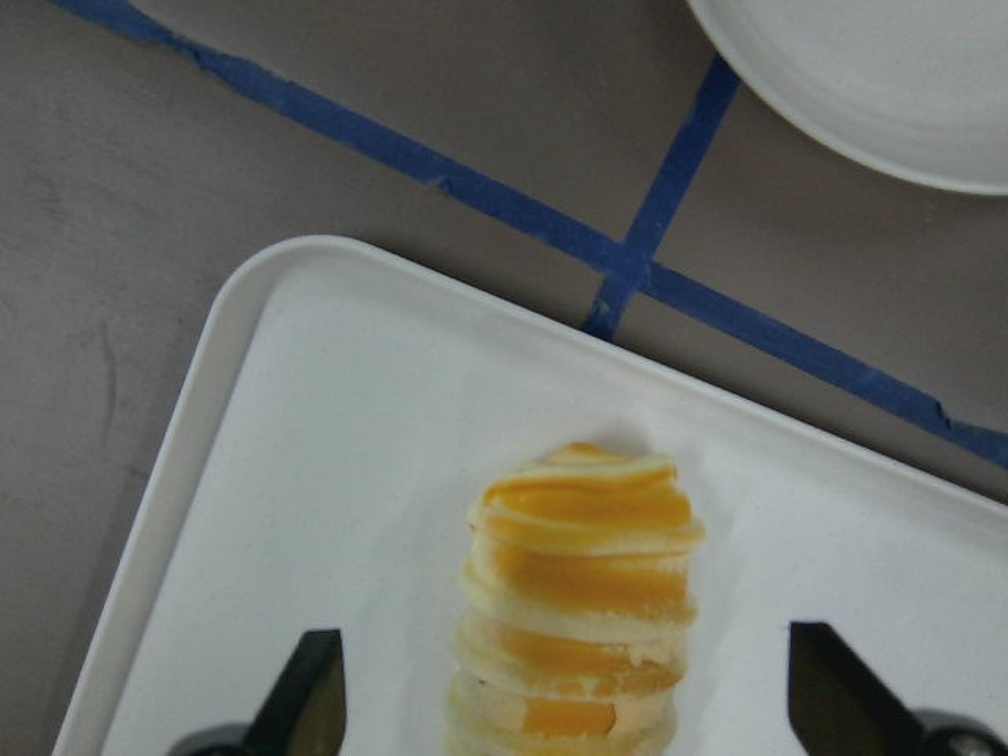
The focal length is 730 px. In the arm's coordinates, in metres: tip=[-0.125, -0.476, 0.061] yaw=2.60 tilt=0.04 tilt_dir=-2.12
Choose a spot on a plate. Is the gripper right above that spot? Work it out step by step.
Plate: at (363, 389)
Where the gripper would land: (553, 592)
Error right in the image: about -0.054 m
Error up in the image: about 0.051 m
Image right, in the arm's axes = (cos(yaw), sin(yaw)) = (cos(2.60), sin(2.60)) = (-0.857, 0.516)
Image up, in the arm's axes = (-sin(yaw), cos(yaw)) = (-0.516, -0.857)
Move = error right * image right + error up * image up = -0.054 * (-0.857, 0.516) + 0.051 * (-0.516, -0.857) = (0.020, -0.072) m
New position = tip + move = (-0.125, -0.476) + (0.020, -0.072) = (-0.105, -0.548) m
Distance to move = sqrt(0.020^2 + (-0.072)^2) = 0.075 m
Lined up (within 0.02 m)? 0.075 >= 0.02, so no
